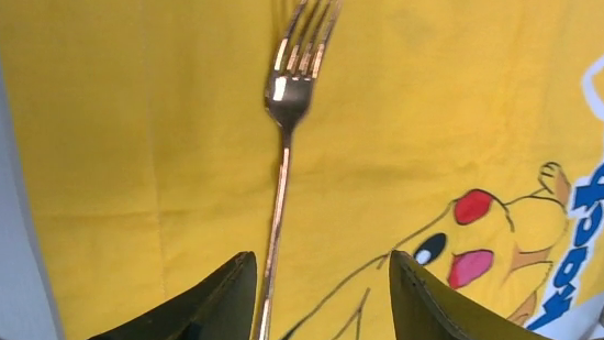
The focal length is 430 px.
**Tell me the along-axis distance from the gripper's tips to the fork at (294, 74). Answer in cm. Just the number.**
8.4

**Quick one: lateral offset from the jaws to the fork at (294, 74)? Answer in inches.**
left 0.5

